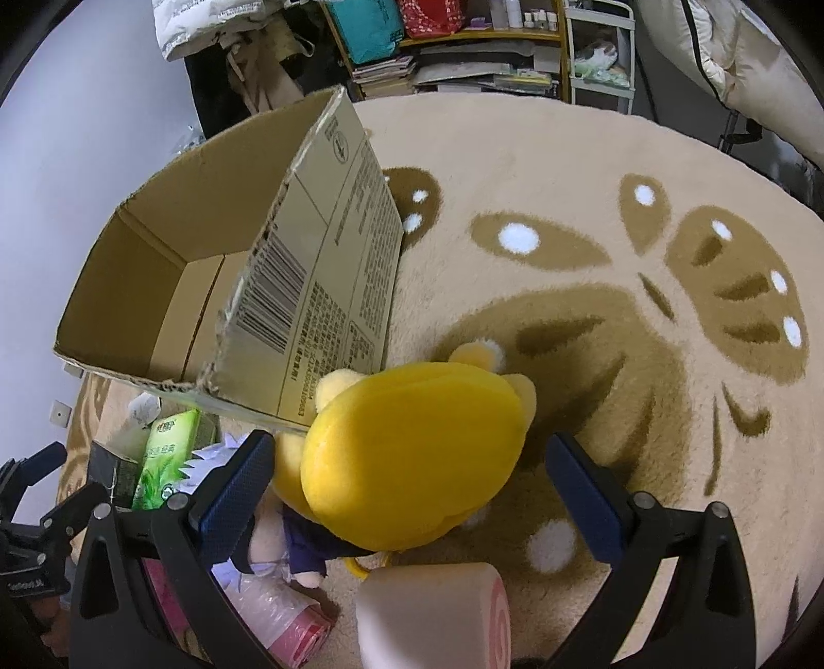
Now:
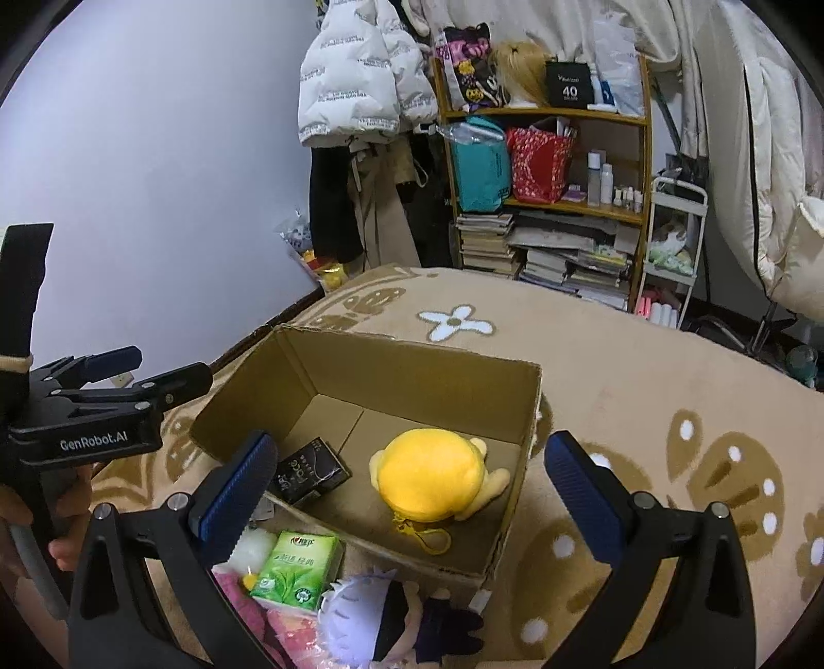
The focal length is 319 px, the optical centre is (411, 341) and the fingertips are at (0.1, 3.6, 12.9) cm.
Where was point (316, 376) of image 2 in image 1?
[173, 245]
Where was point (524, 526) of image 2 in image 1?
[412, 341]
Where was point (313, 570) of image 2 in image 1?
[175, 456]
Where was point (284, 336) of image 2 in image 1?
[126, 212]
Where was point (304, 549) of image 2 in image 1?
[167, 434]
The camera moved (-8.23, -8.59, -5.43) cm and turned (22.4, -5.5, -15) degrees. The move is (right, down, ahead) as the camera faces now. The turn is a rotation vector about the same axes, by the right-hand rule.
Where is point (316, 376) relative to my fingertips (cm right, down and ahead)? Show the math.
In image 1: (173, 245)
Lens distortion: too large to triangulate
Estimated depth ≈ 33.7 cm
Right of the camera ≈ -10.4 cm
Down from the camera ≈ 3.9 cm
From the fingertips = (right, down, depth) − fingertips = (-10.4, 3.9, 33.7) − (0.1, 3.6, 12.9) = (-10.5, 0.3, 20.8) cm
Between the fingers? no
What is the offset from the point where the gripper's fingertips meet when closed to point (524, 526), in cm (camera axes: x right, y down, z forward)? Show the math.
In image 1: (412, 341)
Lens distortion: too large to triangulate
Estimated depth ≈ 22.0 cm
Right of the camera ≈ 9.4 cm
Down from the camera ≈ 15.4 cm
From the fingertips = (right, down, depth) − fingertips = (9.4, 15.4, 22.0) − (0.1, 3.6, 12.9) = (9.3, 11.8, 9.1) cm
Between the fingers? no
